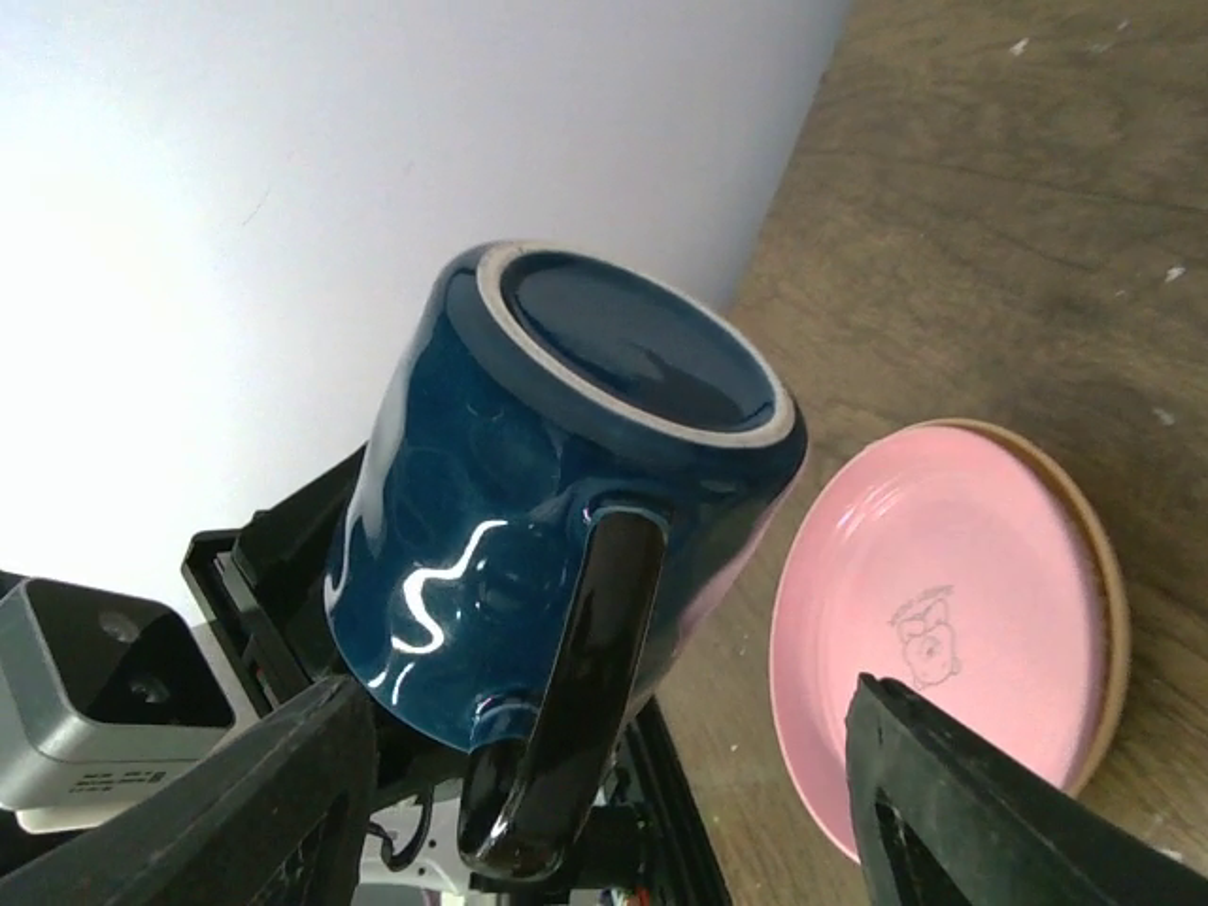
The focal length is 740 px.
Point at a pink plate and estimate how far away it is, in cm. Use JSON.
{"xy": [940, 574], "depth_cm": 35.9}
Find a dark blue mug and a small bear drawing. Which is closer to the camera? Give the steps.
Dark blue mug: pixel (586, 452), depth ~ 12.0 cm
Small bear drawing: pixel (925, 631), depth ~ 36.3 cm
Depths: 12.0 < 36.3
Answer: dark blue mug
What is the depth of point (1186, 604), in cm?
27.1
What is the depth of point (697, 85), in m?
0.642
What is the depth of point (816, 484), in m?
0.496
